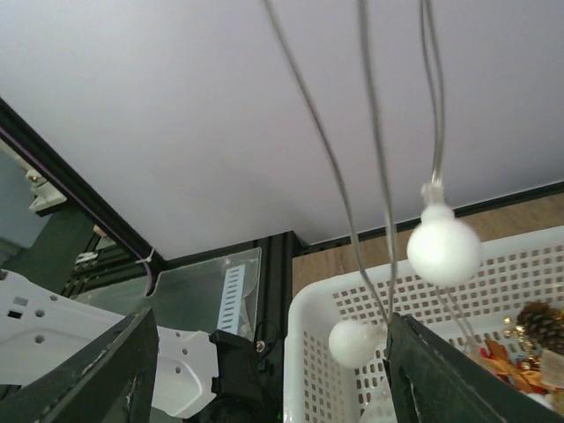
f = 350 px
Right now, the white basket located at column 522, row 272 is 368mm from the gripper tips.
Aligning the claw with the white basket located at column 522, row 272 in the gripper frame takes 251mm right and 139mm down.
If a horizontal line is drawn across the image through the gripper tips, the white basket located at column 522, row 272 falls above it.
